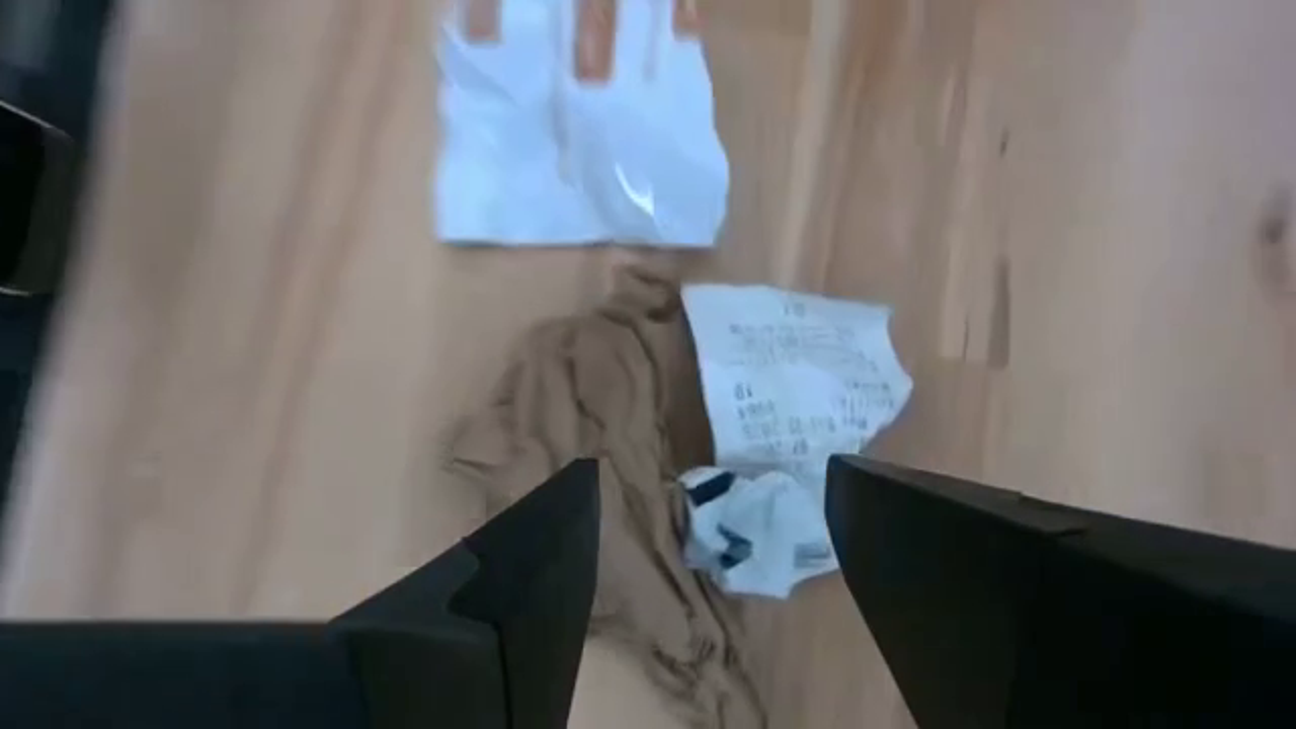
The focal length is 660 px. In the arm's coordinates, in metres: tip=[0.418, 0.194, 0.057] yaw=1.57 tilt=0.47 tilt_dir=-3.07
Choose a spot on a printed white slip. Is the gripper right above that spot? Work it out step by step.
Printed white slip: at (788, 385)
Going straight down, the gripper lands at: (705, 472)
Gap right in the image ≈ 0.020 m
Gap up in the image ≈ 0.020 m
Image right, in the arm's axes = (cos(yaw), sin(yaw)) = (cos(1.57), sin(1.57)) = (0.001, 1.000)
Image up, in the arm's axes = (-sin(yaw), cos(yaw)) = (-1.000, 0.001)
Move = gap right × image right + gap up × image up = 0.020 × (0.001, 1.000) + 0.020 × (-1.000, 0.001) = (-0.020, 0.020) m
New position = tip + move = (0.418, 0.194) + (-0.020, 0.020) = (0.398, 0.214) m
Length of the move = √((-0.020)² + 0.020²) = 0.028 m
Lined up (within 0.02 m)? 0.028 ≥ 0.02, so no
